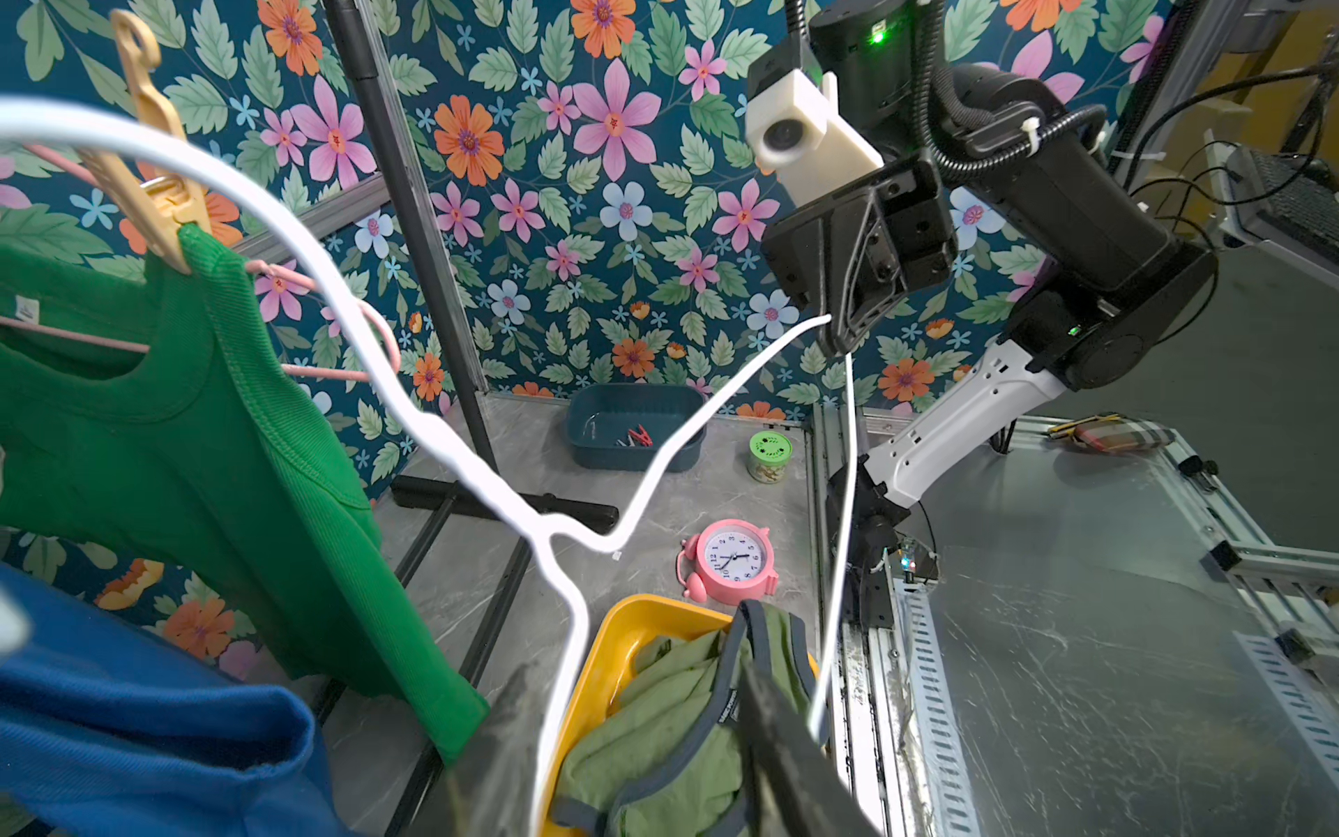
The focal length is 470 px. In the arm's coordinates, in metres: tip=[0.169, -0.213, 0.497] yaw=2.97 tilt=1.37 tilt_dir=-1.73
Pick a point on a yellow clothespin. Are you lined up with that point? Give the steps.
Yellow clothespin: pixel (160, 204)
Where the gripper would land if it went straight down: below the image
Error right in the image ≈ -0.174 m
Error up in the image ≈ 0.139 m
Image right, in the arm's axes = (cos(yaw), sin(yaw)) = (cos(2.97), sin(2.97)) = (-0.985, 0.171)
Image up, in the arm's axes = (-sin(yaw), cos(yaw)) = (-0.171, -0.985)
Move = error right * image right + error up * image up = -0.174 * (-0.985, 0.171) + 0.139 * (-0.171, -0.985) = (0.148, -0.167) m
New position = tip + move = (0.169, -0.213) + (0.148, -0.167) = (0.317, -0.380) m
Length of the move = sqrt(0.148^2 + (-0.167)^2) = 0.223 m
Lined up (within 0.02 m)? 0.223 >= 0.02, so no
